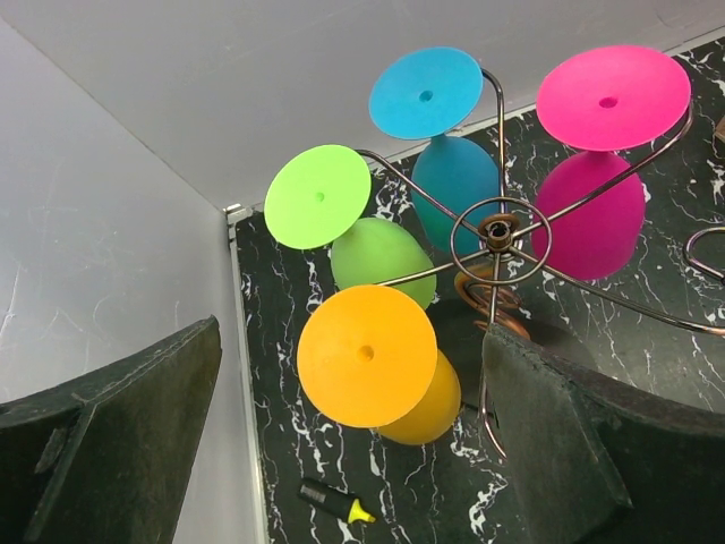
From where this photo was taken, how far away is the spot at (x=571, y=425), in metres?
The camera is 0.086 metres from the spot at (x=571, y=425).
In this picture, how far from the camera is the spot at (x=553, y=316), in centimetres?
Around 53.4 centimetres.
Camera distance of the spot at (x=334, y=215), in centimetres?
Maybe 27.3 centimetres.
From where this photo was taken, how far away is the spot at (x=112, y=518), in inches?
The spot at (x=112, y=518) sits about 3.3 inches away.
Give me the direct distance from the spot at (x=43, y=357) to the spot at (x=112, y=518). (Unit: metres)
Best guess: 0.361 metres.
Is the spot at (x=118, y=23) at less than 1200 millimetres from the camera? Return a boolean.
True
